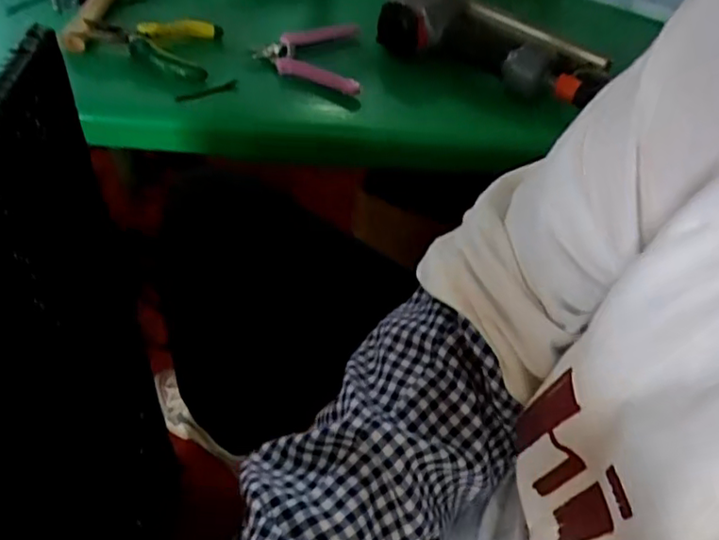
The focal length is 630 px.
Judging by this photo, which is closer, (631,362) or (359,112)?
(631,362)

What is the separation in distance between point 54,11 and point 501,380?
67.4 centimetres

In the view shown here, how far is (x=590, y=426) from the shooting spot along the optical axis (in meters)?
0.245

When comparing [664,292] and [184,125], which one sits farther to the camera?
[184,125]

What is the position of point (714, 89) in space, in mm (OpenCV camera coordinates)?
(118, -60, 208)

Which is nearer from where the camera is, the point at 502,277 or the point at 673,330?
the point at 673,330

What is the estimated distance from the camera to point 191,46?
0.653 meters

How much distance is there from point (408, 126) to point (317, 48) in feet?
0.511

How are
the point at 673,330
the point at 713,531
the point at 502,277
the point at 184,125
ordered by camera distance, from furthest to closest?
the point at 184,125, the point at 502,277, the point at 673,330, the point at 713,531

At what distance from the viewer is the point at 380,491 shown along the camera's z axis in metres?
0.290

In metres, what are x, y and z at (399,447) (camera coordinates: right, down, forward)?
(0.018, 0.080, 0.282)

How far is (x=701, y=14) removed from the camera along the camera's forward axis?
21.8 cm

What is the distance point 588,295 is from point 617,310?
0.044m

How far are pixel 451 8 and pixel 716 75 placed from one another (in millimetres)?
571

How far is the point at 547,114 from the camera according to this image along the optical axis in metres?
0.637

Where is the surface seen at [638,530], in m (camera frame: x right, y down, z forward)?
(0.098, 0.091, 0.221)

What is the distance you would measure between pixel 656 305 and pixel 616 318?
0.015m

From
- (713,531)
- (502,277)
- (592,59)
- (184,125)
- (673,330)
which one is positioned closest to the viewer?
(713,531)

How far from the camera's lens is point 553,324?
0.279 m

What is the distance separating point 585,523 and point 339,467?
10.9cm

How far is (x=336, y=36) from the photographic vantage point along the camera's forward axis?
711 mm

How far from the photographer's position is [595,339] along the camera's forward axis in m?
0.238

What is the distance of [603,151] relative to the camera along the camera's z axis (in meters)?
0.254
